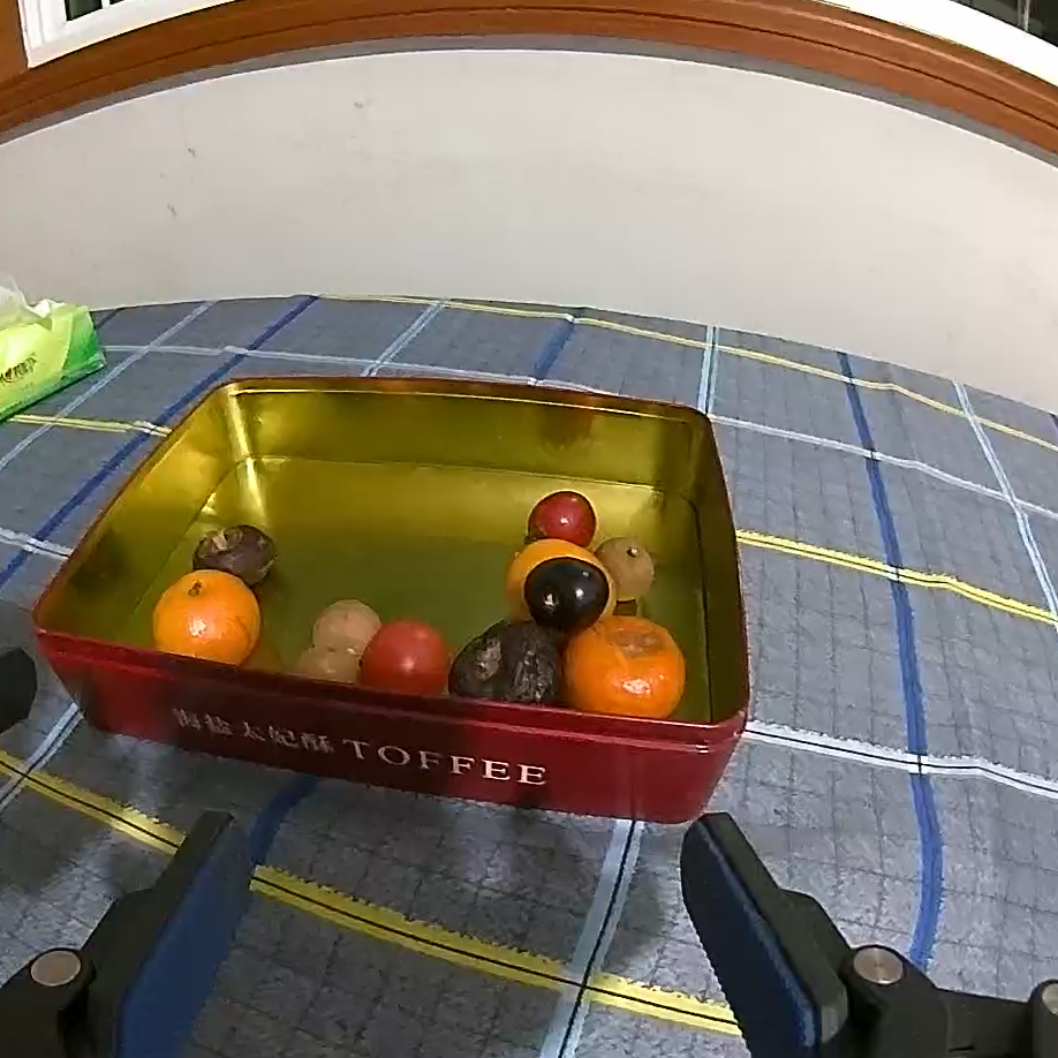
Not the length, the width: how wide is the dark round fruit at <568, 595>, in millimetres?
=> approximately 27 millimetres
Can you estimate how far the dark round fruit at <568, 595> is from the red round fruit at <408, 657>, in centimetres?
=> approximately 5.5 centimetres
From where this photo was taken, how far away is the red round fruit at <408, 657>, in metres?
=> approximately 0.228 metres
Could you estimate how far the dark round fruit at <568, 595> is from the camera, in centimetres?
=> approximately 22.3 centimetres
